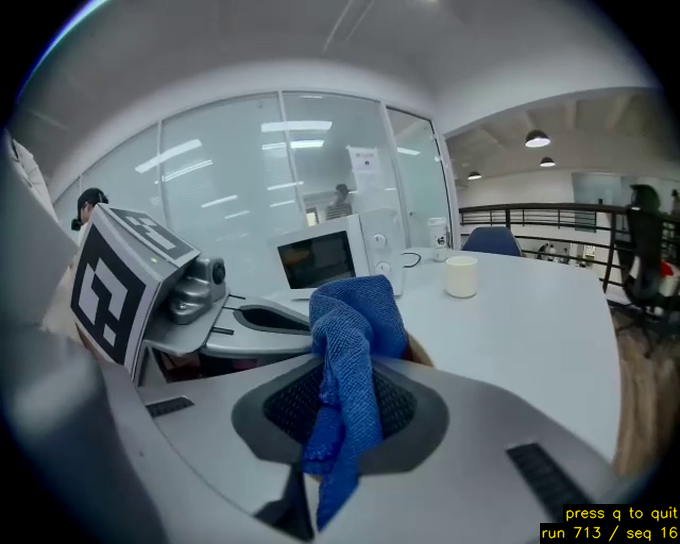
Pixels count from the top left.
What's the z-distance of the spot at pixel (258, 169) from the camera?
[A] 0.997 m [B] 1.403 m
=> A
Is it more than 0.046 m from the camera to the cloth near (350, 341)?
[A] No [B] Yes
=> B
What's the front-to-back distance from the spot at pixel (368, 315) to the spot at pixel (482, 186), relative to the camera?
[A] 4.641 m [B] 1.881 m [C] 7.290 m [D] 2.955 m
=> D
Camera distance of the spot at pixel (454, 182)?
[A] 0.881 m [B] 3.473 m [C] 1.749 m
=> C
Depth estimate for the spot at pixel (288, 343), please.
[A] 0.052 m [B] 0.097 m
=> B
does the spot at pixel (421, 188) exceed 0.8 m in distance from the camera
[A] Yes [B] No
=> A
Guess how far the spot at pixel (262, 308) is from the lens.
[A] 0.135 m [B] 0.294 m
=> A
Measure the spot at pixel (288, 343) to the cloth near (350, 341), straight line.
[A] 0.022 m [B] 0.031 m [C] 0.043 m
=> C
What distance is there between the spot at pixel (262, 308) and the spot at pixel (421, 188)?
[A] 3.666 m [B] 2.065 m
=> B
